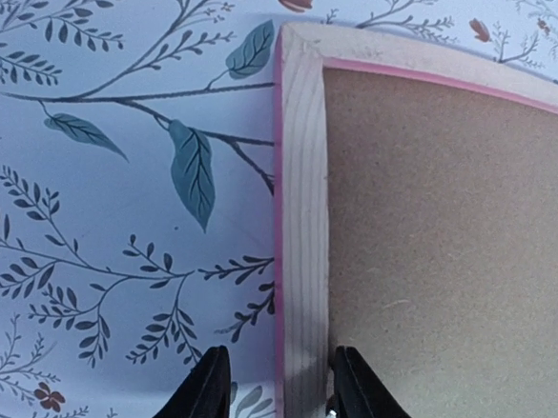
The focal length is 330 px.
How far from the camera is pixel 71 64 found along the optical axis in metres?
0.11

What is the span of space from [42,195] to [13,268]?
3.3cm

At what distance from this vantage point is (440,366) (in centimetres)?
11.4

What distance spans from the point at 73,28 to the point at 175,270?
4.51 inches

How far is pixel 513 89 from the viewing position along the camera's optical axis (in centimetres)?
12.1

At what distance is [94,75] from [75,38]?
24 mm

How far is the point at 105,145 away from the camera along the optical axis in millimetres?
108

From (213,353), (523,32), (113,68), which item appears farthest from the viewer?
(523,32)

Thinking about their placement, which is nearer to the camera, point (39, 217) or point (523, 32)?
point (39, 217)

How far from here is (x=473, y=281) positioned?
0.384ft

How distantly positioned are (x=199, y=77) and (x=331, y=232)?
0.07 metres

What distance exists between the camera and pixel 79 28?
108 millimetres

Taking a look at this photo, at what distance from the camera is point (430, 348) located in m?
0.11

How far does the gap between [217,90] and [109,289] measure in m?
0.08

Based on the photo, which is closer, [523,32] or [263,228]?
[263,228]

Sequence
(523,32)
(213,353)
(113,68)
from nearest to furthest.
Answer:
(213,353) → (113,68) → (523,32)

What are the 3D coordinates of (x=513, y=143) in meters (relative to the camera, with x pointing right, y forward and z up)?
(0.112, 0.125, 0.030)

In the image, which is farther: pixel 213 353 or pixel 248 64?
pixel 248 64

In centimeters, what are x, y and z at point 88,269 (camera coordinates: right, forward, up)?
(-7.0, 10.4, -2.3)

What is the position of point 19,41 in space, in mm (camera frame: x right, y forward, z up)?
(-123, 105, 77)

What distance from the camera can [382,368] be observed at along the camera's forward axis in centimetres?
11.1

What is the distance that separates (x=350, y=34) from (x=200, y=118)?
6.3cm

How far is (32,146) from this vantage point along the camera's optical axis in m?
0.10
